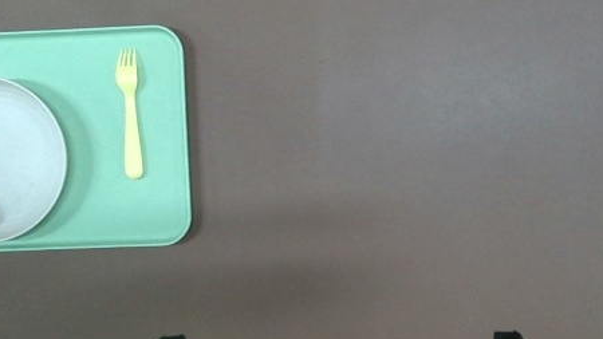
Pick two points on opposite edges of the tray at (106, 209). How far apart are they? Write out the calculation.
Real size ≈ 26.5 cm
Opposite edges: (60, 31), (68, 247)
Size in the image = √((68 − 60)² + (247 − 31)²) = 216 px
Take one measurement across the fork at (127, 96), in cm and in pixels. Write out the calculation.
Real size ≈ 15.8 cm
Opposite edges: (125, 48), (132, 178)
Size in the image = √((132 − 125)² + (178 − 48)²) = 130 px
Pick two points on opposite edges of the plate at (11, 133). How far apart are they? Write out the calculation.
Real size ≈ 19.4 cm
Opposite edges: (5, 79), (5, 240)
Size in the image = 240 − 79 = 161 px
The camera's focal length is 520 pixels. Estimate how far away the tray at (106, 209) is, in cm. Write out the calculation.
Distance from the camera = focal length × real size ÷ size in the image = 520 × 26.5 ÷ 216 = 63.8 cm
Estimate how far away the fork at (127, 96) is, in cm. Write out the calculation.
Distance from the camera = focal length × real size ÷ size in the image = 520 × 15.8 ÷ 130 = 63.2 cm
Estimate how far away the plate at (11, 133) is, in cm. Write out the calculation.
Distance from the camera = focal length × real size ÷ size in the image = 520 × 19.4 ÷ 161 = 62.7 cm
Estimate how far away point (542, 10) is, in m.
0.615
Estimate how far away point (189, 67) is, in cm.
62.8
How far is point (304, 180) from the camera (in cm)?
62.7
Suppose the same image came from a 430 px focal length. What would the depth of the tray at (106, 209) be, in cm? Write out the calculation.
Distance from the camera = focal length × real size ÷ size in the image = 430 × 26.5 ÷ 216 = 52.8 cm
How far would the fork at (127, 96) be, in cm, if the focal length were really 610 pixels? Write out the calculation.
Distance from the camera = focal length × real size ÷ size in the image = 610 × 15.8 ÷ 130 = 74.1 cm
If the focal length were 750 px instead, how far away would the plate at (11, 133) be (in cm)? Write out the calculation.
Distance from the camera = focal length × real size ÷ size in the image = 750 × 19.4 ÷ 161 = 90.4 cm
